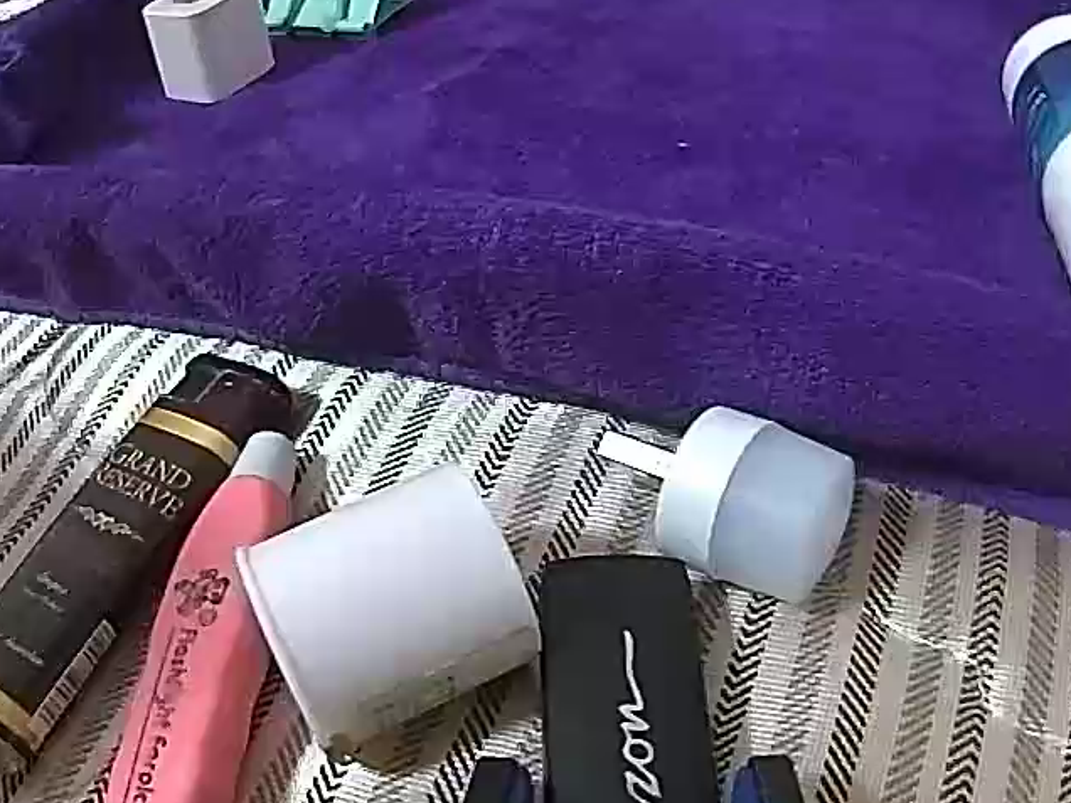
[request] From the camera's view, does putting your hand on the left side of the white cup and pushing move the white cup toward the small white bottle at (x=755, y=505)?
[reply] yes
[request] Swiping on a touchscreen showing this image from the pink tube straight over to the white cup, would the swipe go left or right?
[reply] right
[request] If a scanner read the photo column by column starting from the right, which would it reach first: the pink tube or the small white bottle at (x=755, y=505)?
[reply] the small white bottle
